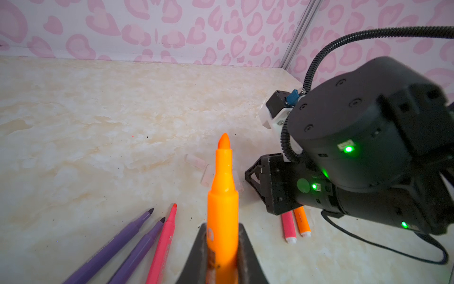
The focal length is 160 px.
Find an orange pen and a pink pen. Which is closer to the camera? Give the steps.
Orange pen: pixel (223, 194), depth ≈ 7.1 cm
Pink pen: pixel (158, 264), depth ≈ 17.4 cm
Comparison: 7.1 < 17.4
Closer: orange pen
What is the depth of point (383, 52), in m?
0.515
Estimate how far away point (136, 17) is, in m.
0.428
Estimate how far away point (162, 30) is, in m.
0.475
